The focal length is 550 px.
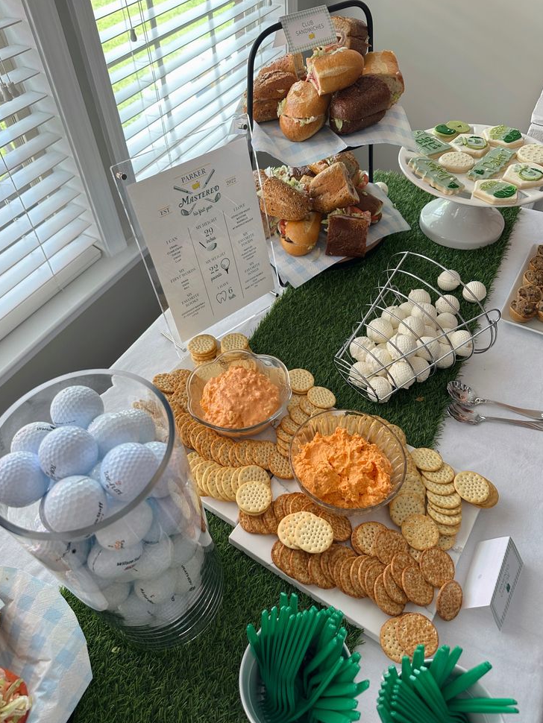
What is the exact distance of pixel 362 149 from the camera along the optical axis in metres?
2.67

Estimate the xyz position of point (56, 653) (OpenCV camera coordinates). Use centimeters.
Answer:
(-27, 37, 69)

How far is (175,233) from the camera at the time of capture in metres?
1.04

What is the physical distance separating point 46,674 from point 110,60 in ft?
4.41

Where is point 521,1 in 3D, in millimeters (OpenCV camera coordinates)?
(931, -1341, 2038)

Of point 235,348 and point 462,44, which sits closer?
point 235,348

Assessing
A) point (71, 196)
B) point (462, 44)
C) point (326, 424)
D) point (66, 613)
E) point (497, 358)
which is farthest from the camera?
point (462, 44)

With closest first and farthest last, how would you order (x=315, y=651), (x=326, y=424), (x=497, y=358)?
(x=315, y=651) < (x=326, y=424) < (x=497, y=358)

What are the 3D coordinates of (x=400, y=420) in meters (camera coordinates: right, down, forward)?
(0.25, 0.11, 1.04)

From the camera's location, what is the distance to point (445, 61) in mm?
2287

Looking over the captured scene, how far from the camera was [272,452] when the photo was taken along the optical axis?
3.12 feet

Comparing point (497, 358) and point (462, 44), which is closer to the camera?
point (497, 358)

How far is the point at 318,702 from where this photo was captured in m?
0.58

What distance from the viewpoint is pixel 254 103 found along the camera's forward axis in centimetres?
118

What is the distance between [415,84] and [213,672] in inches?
95.8

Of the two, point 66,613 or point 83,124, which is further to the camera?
point 83,124

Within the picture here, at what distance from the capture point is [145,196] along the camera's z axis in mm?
979

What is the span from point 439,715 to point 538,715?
0.81 ft

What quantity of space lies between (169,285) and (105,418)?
0.51 metres

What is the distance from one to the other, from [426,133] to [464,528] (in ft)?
3.43

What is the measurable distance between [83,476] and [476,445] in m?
0.72

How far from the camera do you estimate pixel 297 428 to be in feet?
3.23

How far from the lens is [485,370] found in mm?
1130
